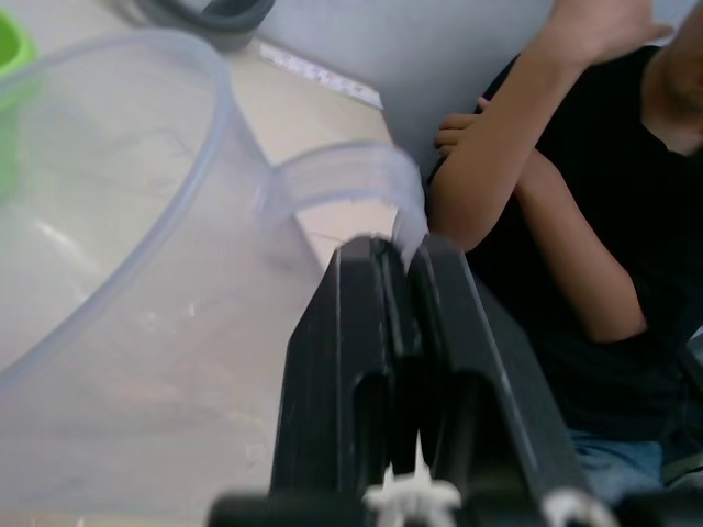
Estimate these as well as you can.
> Does the spot at (316, 80) lie beyond 900 mm of the camera? (Y/N)
N
> Give me the depth of the spot at (335, 74). Answer in a sentence.
From the viewpoint of this photo, the spot at (335, 74) is 683 mm away.
> what is distance of the spot at (558, 425) to the camera
Answer in a sentence.
Measured from the camera, the spot at (558, 425) is 64 mm away.
> How far off is the spot at (492, 210) from whoever took this picture? Answer in a sentence.
Relative to the camera, the spot at (492, 210) sits at a depth of 539 mm.
> How distant is the spot at (575, 290) from the spot at (558, 425)? Answer in a sentence.
The 3D distance between the spot at (558, 425) and the spot at (575, 290) comes to 595 mm.
> If I'm looking through this camera, how far away is the spot at (600, 286)? Answer in a sentence.
The estimated depth of the spot at (600, 286) from the camera is 571 mm.
> Quick one: depth of the spot at (575, 290)? Answer in a sentence.
The camera's distance to the spot at (575, 290) comes out to 590 mm.
> How far away from the viewer does the spot at (313, 32) sit? Answer in a sentence.
The z-distance from the camera to the spot at (313, 32) is 642 mm.
